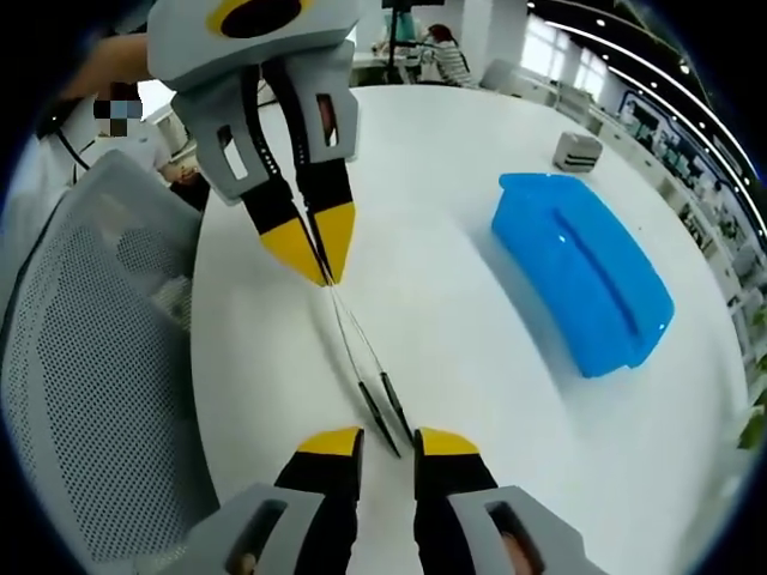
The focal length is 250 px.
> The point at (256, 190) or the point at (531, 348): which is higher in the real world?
the point at (256, 190)
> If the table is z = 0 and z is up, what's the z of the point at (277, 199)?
8 centimetres
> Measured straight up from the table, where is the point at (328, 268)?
4 centimetres
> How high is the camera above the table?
14 centimetres
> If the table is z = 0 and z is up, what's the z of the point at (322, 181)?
8 centimetres
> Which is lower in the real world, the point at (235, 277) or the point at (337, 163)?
the point at (235, 277)
